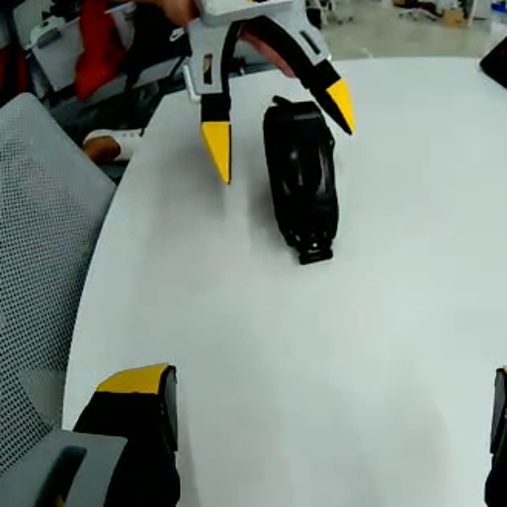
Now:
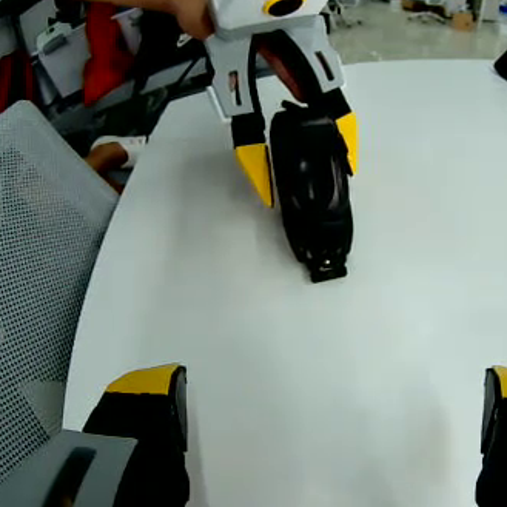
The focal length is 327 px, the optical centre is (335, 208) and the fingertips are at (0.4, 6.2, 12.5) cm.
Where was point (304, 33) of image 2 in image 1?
[286, 16]
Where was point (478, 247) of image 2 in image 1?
[459, 236]
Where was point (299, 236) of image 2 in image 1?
[288, 220]
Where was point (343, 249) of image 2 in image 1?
[329, 233]
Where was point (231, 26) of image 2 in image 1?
[217, 13]
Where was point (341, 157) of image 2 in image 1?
[327, 147]
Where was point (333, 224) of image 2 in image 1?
[320, 209]
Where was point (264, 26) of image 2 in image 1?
[247, 13]
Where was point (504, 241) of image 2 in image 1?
[485, 230]
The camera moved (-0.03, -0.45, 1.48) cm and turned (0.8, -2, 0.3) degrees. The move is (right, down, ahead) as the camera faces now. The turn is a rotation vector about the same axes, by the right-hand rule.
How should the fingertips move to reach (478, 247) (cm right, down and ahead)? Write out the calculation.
Match in image 1: (459, 236)
Lens distortion: too large to triangulate
Depth ≈ 22.0 cm
Right of the camera ≈ 10.3 cm
Down from the camera ≈ 2.8 cm
Offset = (right, down, depth) − fingertips = (10.3, 2.8, 22.0) − (0.4, 6.2, 12.5) = (9.9, -3.4, 9.5) cm
Is that point where the fingertips would close? no
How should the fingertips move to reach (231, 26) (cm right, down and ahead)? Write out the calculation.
Match in image 1: (217, 13)
Lens distortion: too large to triangulate
Depth ≈ 18.1 cm
Right of the camera ≈ -6.7 cm
Down from the camera ≈ -11.8 cm
Offset = (right, down, depth) − fingertips = (-6.7, -11.8, 18.1) − (0.4, 6.2, 12.5) = (-7.1, -18.0, 5.6) cm
Is that point where the fingertips would close? no
